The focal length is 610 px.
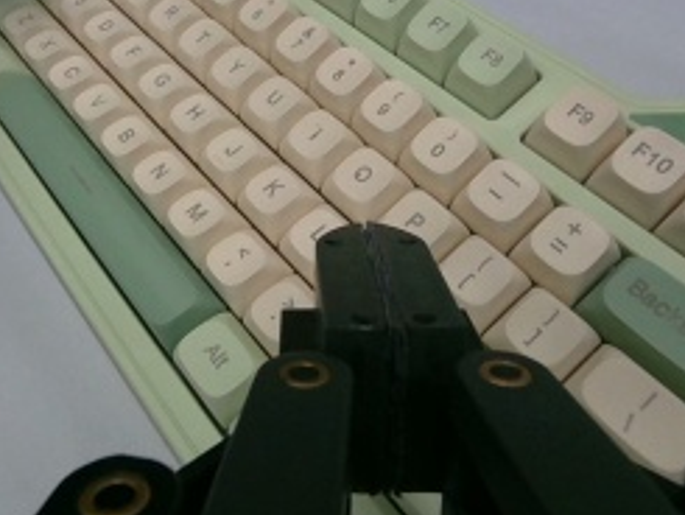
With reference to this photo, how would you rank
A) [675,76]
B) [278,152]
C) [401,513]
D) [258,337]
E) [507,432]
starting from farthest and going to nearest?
[675,76] > [278,152] > [258,337] > [401,513] > [507,432]

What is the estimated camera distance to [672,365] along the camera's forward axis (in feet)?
0.402

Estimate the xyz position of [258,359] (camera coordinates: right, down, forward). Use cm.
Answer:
(-1.9, 2.3, 14.0)

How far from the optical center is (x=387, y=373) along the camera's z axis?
0.078 metres

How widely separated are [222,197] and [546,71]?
0.094 m

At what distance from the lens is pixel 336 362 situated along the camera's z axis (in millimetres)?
74

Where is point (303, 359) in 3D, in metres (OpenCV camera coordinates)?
(-0.005, 0.012, 0.074)

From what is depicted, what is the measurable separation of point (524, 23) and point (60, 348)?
0.188 metres

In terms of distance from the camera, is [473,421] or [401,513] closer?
[473,421]

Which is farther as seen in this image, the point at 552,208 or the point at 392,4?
the point at 392,4

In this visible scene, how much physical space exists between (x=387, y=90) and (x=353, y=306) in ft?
0.312

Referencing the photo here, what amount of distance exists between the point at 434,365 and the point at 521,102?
0.351 ft

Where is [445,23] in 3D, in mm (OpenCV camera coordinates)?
(28, -64, 166)

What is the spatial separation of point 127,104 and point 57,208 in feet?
0.125

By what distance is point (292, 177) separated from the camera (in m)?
0.159

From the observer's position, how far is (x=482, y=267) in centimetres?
13.9

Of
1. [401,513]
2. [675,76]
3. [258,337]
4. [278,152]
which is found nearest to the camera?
[401,513]

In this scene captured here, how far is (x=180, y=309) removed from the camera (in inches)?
5.77

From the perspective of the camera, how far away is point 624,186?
14.0 centimetres

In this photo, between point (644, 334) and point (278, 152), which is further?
point (278, 152)

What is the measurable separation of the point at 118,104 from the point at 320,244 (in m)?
0.113

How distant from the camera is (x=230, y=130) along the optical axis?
6.64 inches

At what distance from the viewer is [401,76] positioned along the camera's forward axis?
171 millimetres
